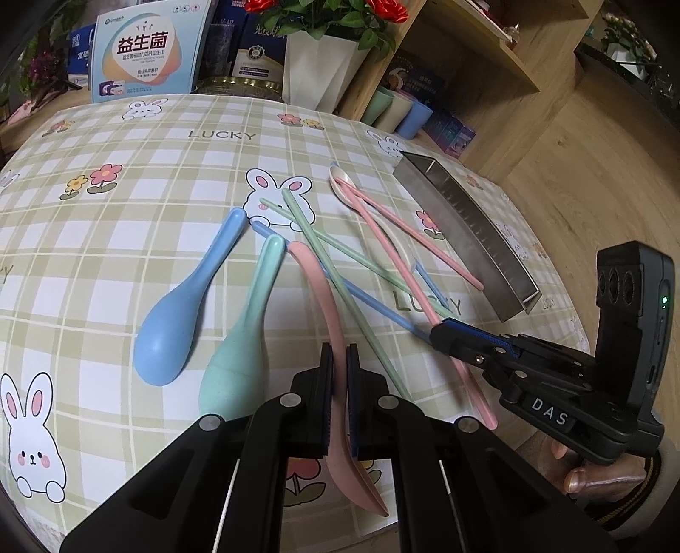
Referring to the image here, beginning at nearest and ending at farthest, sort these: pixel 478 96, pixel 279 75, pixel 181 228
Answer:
1. pixel 181 228
2. pixel 279 75
3. pixel 478 96

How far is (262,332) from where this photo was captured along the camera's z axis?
16.9cm

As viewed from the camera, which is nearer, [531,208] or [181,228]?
[181,228]

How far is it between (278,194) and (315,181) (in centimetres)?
5.6

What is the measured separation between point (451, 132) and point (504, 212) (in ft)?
1.005

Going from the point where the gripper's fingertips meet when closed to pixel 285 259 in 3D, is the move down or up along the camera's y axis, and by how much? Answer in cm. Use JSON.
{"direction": "up", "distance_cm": 5.4}

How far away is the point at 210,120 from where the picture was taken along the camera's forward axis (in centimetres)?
29.4

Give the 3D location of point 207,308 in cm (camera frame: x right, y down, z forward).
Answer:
(-8.9, 1.7, 16.2)

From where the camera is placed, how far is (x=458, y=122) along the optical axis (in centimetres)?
61.2

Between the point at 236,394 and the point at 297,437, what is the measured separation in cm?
7.6

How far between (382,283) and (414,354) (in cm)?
7.0

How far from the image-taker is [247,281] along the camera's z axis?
18.5 cm

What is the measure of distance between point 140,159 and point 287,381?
28.2cm

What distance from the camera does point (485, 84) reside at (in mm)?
544

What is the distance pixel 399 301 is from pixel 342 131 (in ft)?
1.116

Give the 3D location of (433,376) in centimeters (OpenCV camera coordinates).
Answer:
(8.0, 7.8, 20.0)

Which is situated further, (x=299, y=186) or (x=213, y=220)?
(x=299, y=186)

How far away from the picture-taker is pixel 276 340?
169mm

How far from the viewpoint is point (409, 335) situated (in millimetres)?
214

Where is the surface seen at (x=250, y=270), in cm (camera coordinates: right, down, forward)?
(-6.7, -0.9, 19.1)

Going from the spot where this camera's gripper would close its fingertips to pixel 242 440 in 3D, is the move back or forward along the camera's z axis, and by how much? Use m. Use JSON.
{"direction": "back", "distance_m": 0.065}

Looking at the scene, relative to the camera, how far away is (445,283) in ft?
0.896

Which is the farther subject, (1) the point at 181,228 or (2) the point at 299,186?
(2) the point at 299,186

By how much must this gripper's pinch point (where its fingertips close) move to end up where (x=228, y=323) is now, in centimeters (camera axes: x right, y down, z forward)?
(-7.3, -0.8, 3.2)

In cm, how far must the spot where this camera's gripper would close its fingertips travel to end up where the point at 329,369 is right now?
3.1

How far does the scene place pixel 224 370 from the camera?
0.430 ft

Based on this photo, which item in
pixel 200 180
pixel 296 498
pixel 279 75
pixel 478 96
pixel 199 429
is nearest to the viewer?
pixel 199 429
